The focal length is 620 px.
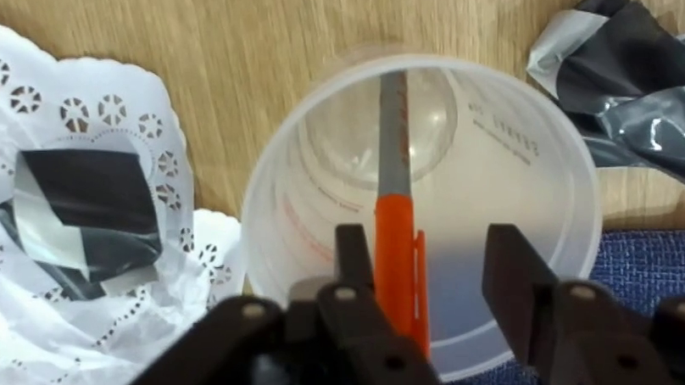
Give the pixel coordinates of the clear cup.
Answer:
(509, 170)

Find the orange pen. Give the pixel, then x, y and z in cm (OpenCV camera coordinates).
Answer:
[394, 246], at (1.5, 1.6, 18.0)

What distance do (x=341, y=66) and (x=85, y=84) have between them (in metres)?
0.103

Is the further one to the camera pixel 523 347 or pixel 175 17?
pixel 175 17

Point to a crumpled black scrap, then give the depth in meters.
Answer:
(636, 67), 0.235 meters

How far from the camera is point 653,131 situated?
0.239m

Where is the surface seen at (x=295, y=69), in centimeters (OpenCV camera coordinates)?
(-1.9, -4.9, 24.8)

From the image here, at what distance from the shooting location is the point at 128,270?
0.781 feet

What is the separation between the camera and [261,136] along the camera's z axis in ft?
0.849

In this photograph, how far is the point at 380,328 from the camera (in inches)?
4.53

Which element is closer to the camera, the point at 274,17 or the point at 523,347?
the point at 523,347

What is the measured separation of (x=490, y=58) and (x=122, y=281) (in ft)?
0.555

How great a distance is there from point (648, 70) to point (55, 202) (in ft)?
0.727

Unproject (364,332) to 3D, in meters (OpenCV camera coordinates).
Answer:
(0.004, 0.025, 0.109)

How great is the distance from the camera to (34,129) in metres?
0.250

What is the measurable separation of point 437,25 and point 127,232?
0.143 m

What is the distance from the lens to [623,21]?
0.233 meters

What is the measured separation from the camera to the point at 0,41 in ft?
0.776

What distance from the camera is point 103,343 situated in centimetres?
27.1

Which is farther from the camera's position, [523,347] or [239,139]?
[239,139]
